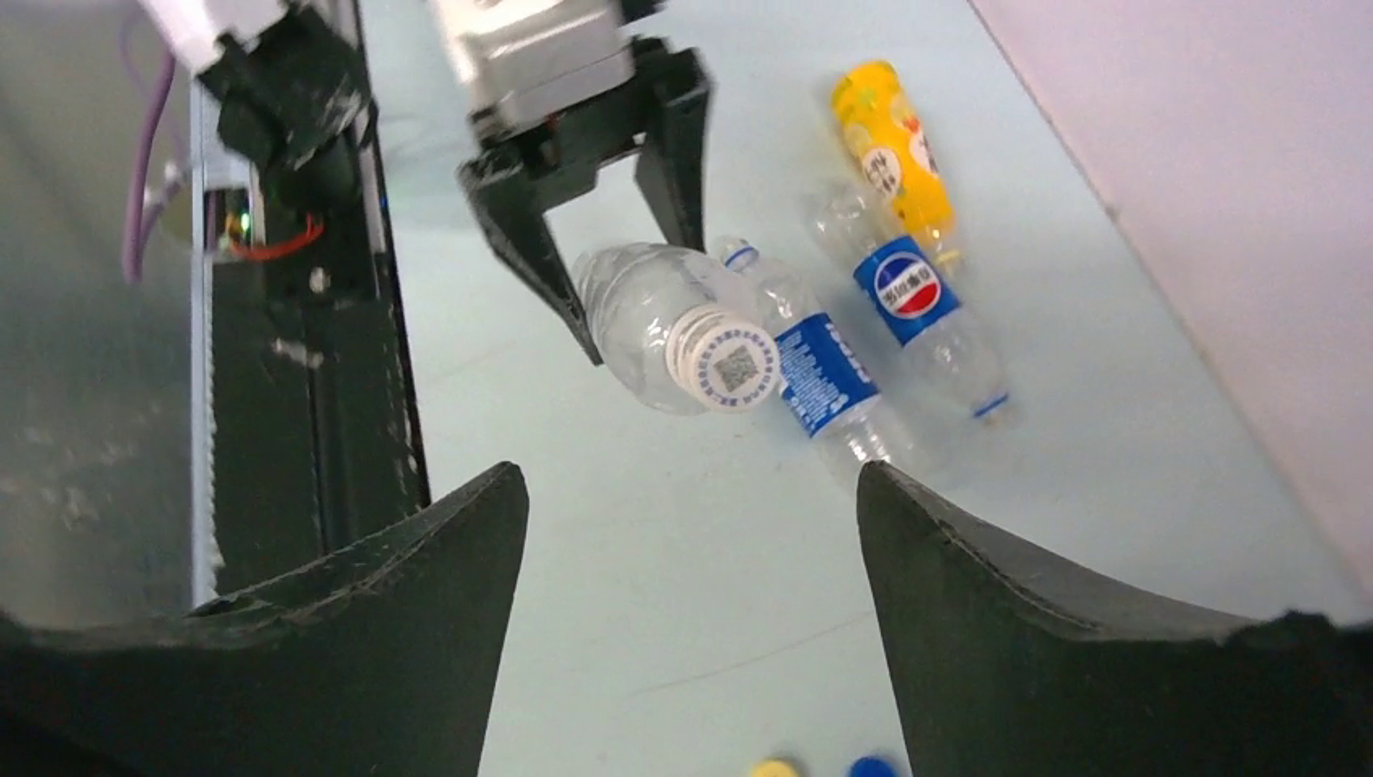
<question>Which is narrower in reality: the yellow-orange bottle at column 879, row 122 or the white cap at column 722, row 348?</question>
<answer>the white cap</answer>
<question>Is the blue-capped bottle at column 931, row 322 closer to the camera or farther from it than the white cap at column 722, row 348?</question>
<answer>farther</answer>
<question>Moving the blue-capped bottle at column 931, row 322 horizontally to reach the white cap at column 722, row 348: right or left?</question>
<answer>left</answer>
